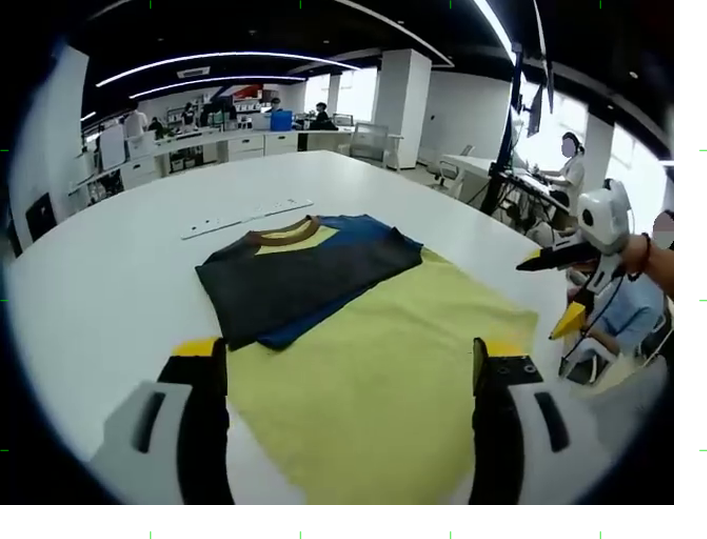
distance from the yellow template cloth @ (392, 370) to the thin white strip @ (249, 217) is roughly 15 inches
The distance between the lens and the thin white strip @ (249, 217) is 17 inches.
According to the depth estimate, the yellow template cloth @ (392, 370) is 7 inches from the camera.
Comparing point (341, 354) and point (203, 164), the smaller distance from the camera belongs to point (341, 354).
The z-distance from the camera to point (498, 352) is 3 inches.
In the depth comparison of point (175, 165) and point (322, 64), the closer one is point (175, 165).
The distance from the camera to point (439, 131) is 159 inches.
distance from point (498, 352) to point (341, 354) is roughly 6 inches
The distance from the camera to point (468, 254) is 15 inches.
